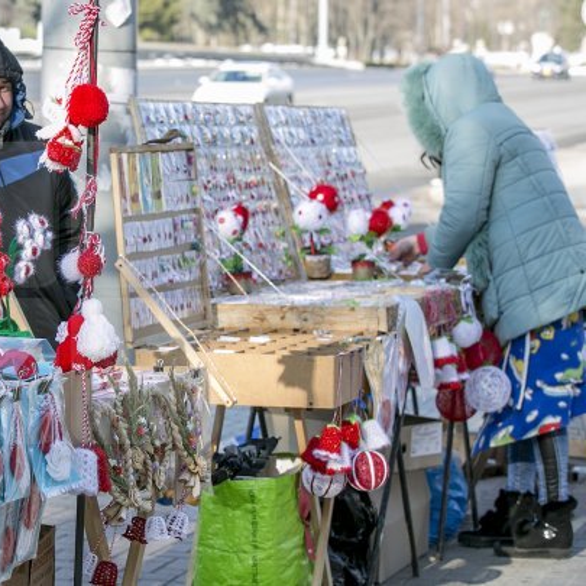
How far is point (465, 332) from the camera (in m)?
12.798
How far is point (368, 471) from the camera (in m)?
10.827
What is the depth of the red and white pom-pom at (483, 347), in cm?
1308.8
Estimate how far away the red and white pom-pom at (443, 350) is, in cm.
1261.9
